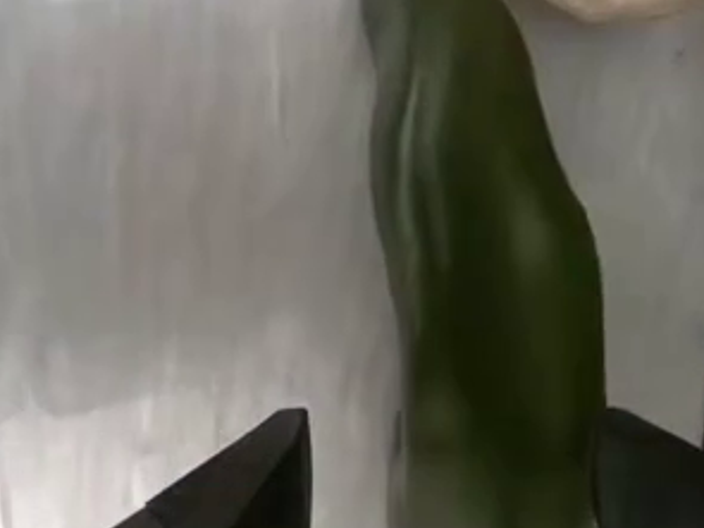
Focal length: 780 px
> Which is the more distant of the point at (678, 421) and the long green vegetable at pixel (490, 462)? Format: JSON
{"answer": "point at (678, 421)"}
> Which is the more distant of the point at (316, 168) and the point at (464, 113)? Format: JSON
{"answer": "point at (316, 168)"}
> How far does the camera sit from the point at (363, 361) in centimetres? Format: JSON
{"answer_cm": 13.4}
